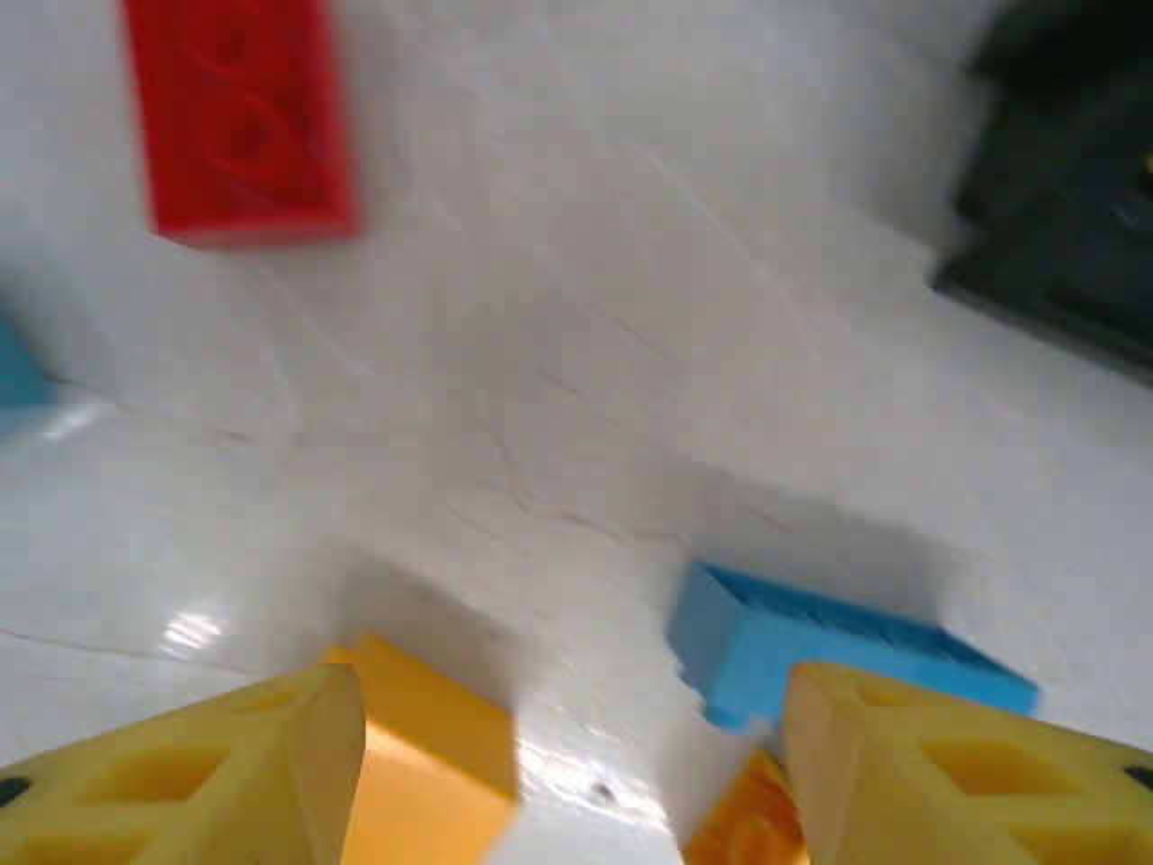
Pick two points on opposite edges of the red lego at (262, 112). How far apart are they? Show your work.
Physical size ≈ 3.2 cm
Endpoints: (143, 130), (339, 102)
Size in pixels = √((339 − 143)² + (130 − 102)²) = 198 px
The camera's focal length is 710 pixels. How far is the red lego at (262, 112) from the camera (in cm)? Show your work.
Distance = focal length × physical size ÷ size in pixels = 710 × 3.2 ÷ 198 = 11.5 cm
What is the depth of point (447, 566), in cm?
15.0
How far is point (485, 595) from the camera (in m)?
0.151
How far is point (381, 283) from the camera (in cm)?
14.3
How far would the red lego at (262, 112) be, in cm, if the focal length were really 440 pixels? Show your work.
Distance = focal length × physical size ÷ size in pixels = 440 × 3.2 ÷ 198 = 7.1 cm
